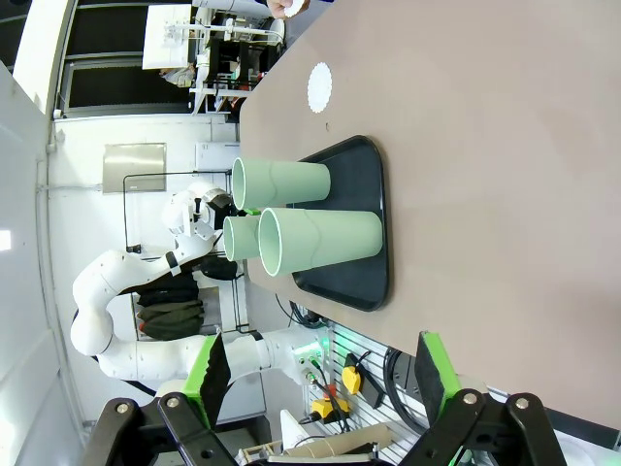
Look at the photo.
1. Given the surface at (489, 28) and the surface at (391, 288), return the one closer to the camera.
The surface at (489, 28)
2. What is the distance between the surface at (220, 305) and the surface at (515, 186), measured point to point? I need it in meters.
4.154 m
3. camera to the tray at (375, 276) distance pls
I need it in meters.
0.509 m
4. When you look at this picture and think about how far things are from the camera, which would you say is nearer, the surface at (83, 42) or the surface at (505, 197)?
The surface at (505, 197)
5. Assess if the surface at (515, 186) is at a larger distance from the camera than the surface at (220, 305).
No
6. How far is it from the tray at (375, 276) over to the surface at (489, 28)? I need it in meters.
0.366 m
7. From where this photo was taken, how far away is the surface at (59, 428)? I need it in meters.
2.719 m
8. If I drew a straight line from the surface at (83, 42) to the surface at (59, 428), how long would it be? I need it in meters.
4.673 m
